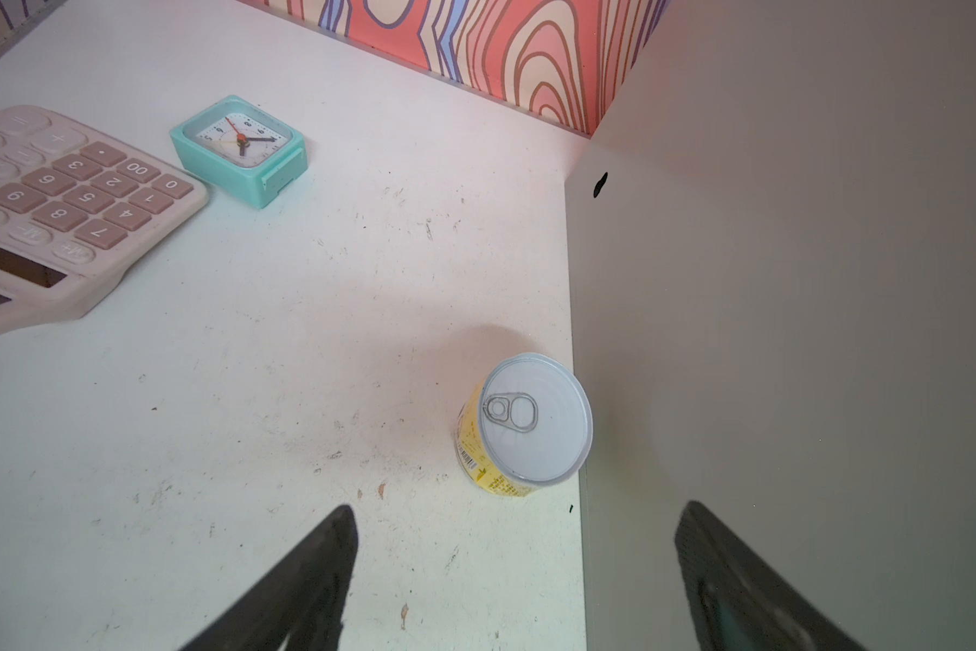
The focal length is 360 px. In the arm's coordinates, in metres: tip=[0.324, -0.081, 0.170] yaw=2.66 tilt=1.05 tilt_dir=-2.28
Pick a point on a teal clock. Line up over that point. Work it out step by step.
Teal clock: pixel (241, 148)
Spot straight below the gripper: (417, 545)
Gap right in the image ≈ -0.162 m
Gap up in the image ≈ 0.235 m
Image right, in the arm's axes = (cos(yaw), sin(yaw)) = (cos(2.66), sin(2.66)) = (-0.886, 0.463)
Image up, in the arm's axes = (-sin(yaw), cos(yaw)) = (-0.463, -0.886)
Move = gap right · image right + gap up · image up = -0.162 · (-0.886, 0.463) + 0.235 · (-0.463, -0.886) = (0.035, -0.283) m
Goal = tip + move = (0.324, -0.081) + (0.035, -0.283) = (0.359, -0.364) m
Distance to move = √(0.035² + (-0.283)²) = 0.285 m
Lined up already (within 0.02 m)? 0.285 ≥ 0.02, so no
